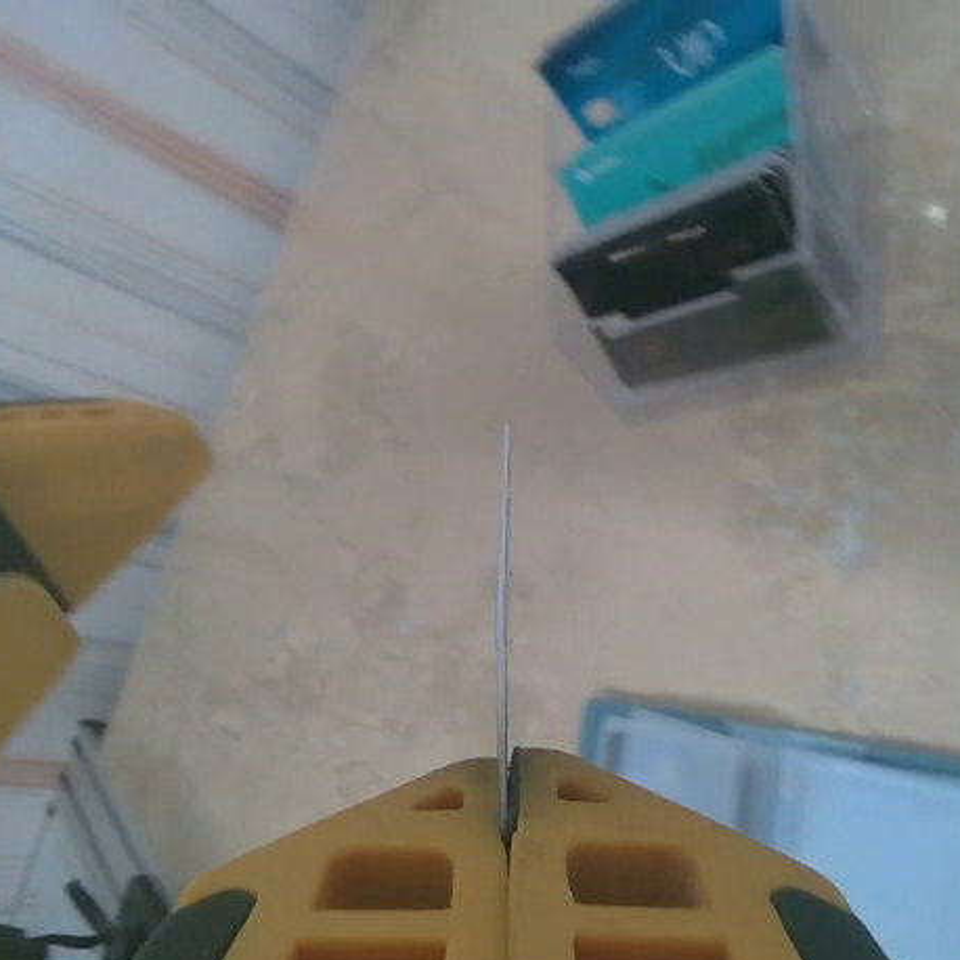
Which direction along the image's vertical axis must the gripper shift to point at the wallet at (891, 826)?
down
how much up/down does the arm need to go, in the end effector's frame, to face the stand at (715, 200) straight on
4.0 centimetres up
In this picture, the stand at (715, 200) is left of the gripper or right?
right
How far left or right of the fingertips is the wallet at (891, 826)?
9.8 centimetres to the right
Robot, how far forward along the gripper's pointing direction is the stand at (715, 200) from your fingertips?
20.2 centimetres
